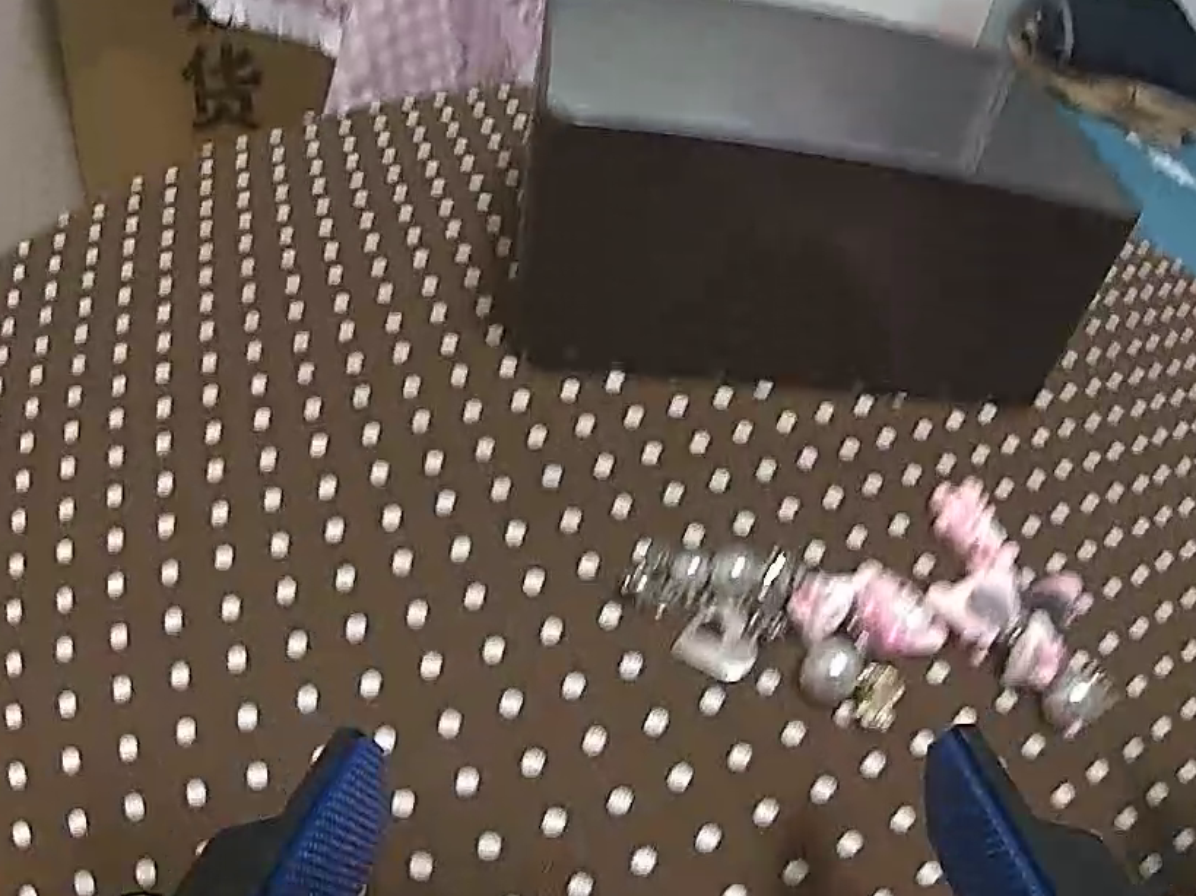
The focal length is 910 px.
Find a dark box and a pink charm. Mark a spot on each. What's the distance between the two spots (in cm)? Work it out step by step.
Dark box: at (751, 191), depth ≈ 17.8 cm
Pink charm: at (890, 613), depth ≈ 17.8 cm
Offset in the image plane ≈ 9.1 cm
Depth offset = 17.8 − 17.8 = 0.0 cm
Straight-line distance = √(offset in the image plane² + depth offset²) = √(9.1² + 0.0²) = 9.1 cm
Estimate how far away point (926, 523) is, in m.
0.204
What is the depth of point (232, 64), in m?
0.777
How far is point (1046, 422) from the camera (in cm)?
23.7
